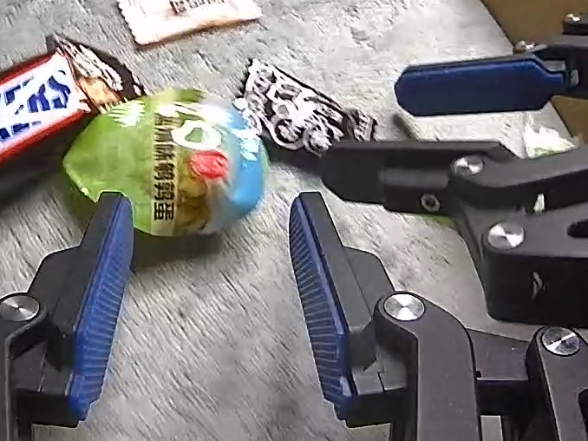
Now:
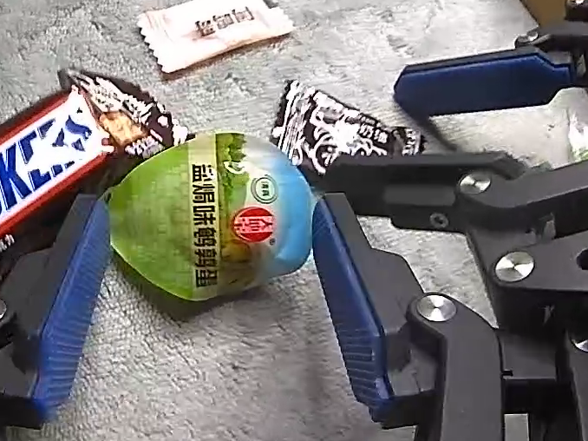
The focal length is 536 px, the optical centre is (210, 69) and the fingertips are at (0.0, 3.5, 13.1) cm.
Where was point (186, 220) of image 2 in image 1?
[148, 156]
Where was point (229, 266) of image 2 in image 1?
[186, 202]
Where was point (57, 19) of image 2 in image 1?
out of view
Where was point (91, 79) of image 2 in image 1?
[75, 46]
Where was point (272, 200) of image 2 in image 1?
[227, 146]
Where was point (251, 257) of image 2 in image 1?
[206, 195]
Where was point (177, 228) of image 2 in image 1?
[139, 163]
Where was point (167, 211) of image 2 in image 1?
[131, 148]
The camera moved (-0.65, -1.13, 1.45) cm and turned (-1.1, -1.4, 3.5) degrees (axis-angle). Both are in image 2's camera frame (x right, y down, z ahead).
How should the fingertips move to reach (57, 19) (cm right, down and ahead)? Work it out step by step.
Match in image 1: out of view, so can't triangulate
Depth by eye ≈ 16.2 cm
Right of the camera ≈ -4.8 cm
Down from the camera ≈ -1.6 cm
Offset = (right, down, depth) - fingertips = (-4.8, -1.6, 16.2) - (0.0, 3.5, 13.1) = (-4.8, -5.1, 3.1) cm
Between the fingers? no
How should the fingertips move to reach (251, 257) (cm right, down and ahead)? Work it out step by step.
Match in image 1: (206, 195)
Lens distortion: too large to triangulate
Depth by eye ≈ 11.8 cm
Right of the camera ≈ 0.9 cm
Down from the camera ≈ 4.3 cm
Offset = (right, down, depth) - fingertips = (0.9, 4.3, 11.8) - (0.0, 3.5, 13.1) = (0.9, 0.8, -1.3) cm
Between the fingers? yes
